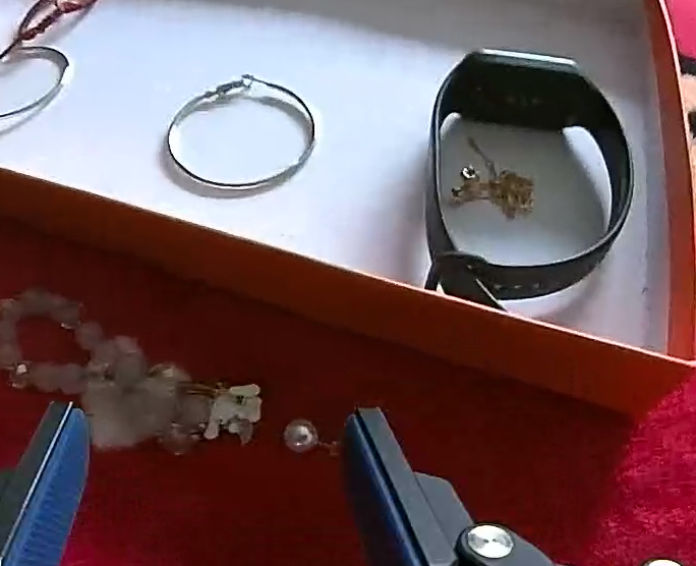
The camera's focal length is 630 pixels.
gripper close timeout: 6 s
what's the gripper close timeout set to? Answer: 6 s
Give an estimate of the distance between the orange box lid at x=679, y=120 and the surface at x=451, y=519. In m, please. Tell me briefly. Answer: Looks like 0.148 metres.
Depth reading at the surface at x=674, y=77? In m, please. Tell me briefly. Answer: About 0.185 metres.
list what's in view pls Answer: A box, a black wristband, a thin bangle, a gold-coloured chain, part of another ring-shaped item, a red cord, a beaded piece, a small shiny ball, red fabric and the gripper jaws.
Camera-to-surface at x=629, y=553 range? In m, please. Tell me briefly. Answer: Roughly 0.133 metres from the viewpoint.
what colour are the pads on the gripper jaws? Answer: Blue and black
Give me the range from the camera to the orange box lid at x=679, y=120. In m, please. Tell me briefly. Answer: 0.174 metres or so.
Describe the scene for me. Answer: An orange-sided box with a white interior sits on red fabric, holding a thin silver-coloured bangle, a black wristband and a small gold-coloured chain, with part of another ring-shaped item at the left edge. A pale beaded piece and a small shiny ball lie on the fabric in front of it. The two gripper jaws show at the bottom of the frame.
